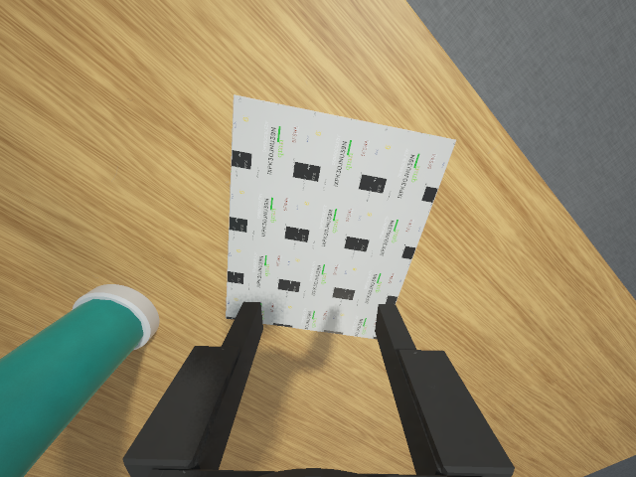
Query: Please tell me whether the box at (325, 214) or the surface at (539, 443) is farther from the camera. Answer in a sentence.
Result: Between the box at (325, 214) and the surface at (539, 443), the object deeper in the scene is the surface at (539, 443).
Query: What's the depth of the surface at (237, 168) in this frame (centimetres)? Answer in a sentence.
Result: The z-distance from the camera to the surface at (237, 168) is 20.4 cm.
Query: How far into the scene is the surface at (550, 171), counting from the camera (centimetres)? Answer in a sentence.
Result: From the viewpoint of this photo, the surface at (550, 171) is 87.0 cm away.
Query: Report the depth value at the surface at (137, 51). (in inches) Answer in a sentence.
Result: The camera sees the surface at (137, 51) at a depth of 7.5 in.
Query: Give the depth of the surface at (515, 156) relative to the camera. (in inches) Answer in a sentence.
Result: In this image, the depth of the surface at (515, 156) is roughly 8.8 in.
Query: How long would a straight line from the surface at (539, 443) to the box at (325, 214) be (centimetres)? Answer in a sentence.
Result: A straight line from the surface at (539, 443) to the box at (325, 214) would be 56.7 cm long.
